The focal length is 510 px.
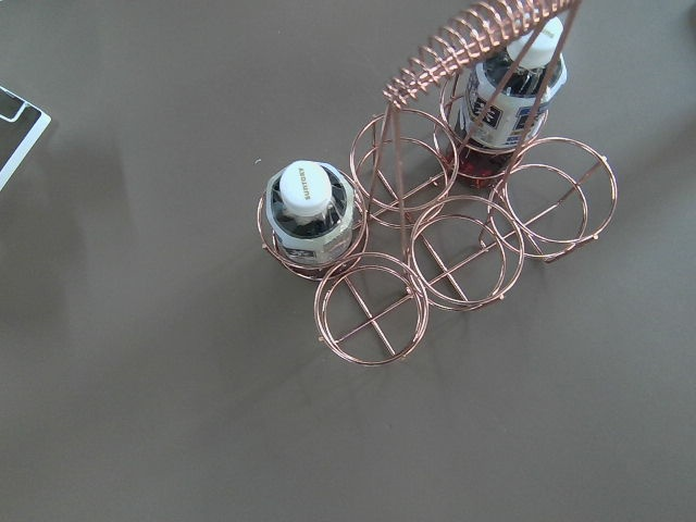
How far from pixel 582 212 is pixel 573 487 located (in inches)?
10.27

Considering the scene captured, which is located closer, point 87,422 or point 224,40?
point 87,422

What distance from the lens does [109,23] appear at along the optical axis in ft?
1.881

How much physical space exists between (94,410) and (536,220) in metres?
0.475

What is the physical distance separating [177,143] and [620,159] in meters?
0.460

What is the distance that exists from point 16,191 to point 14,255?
6.9 centimetres

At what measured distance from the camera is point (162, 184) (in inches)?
20.99

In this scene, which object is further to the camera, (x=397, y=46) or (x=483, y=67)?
(x=397, y=46)

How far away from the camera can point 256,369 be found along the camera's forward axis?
1.616 ft

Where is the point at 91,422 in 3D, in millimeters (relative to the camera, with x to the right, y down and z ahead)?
(-249, 154, 491)

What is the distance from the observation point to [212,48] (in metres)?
0.560

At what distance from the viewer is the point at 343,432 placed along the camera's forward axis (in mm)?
478

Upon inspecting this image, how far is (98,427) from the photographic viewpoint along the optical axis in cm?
48.9

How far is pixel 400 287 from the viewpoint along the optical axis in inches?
19.71

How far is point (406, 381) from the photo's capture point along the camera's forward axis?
0.483m

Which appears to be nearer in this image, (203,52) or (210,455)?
(210,455)

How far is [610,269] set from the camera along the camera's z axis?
1.620 feet

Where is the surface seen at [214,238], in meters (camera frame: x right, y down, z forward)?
(-0.137, -0.026, 0.519)

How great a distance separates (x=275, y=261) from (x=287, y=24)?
26.8 cm

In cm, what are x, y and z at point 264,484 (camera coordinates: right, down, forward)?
(-7.8, 20.6, 47.2)

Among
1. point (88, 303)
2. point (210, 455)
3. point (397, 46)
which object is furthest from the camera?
point (397, 46)

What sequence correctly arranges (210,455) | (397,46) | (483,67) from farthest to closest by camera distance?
(397,46), (210,455), (483,67)

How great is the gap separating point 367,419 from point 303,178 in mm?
269
